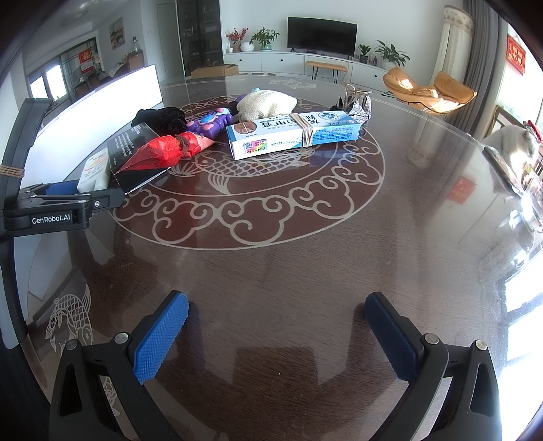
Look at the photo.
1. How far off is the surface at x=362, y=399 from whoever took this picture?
3.0 inches
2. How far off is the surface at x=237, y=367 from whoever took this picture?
3.6 inches
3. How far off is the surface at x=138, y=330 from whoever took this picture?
2.6 inches
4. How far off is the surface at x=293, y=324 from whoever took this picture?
4.1 inches
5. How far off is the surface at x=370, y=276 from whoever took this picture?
4.7 inches
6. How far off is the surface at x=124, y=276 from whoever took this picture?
4.6 inches
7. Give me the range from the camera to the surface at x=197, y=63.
91.4 inches
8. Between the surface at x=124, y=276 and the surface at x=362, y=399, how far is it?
6.6 inches
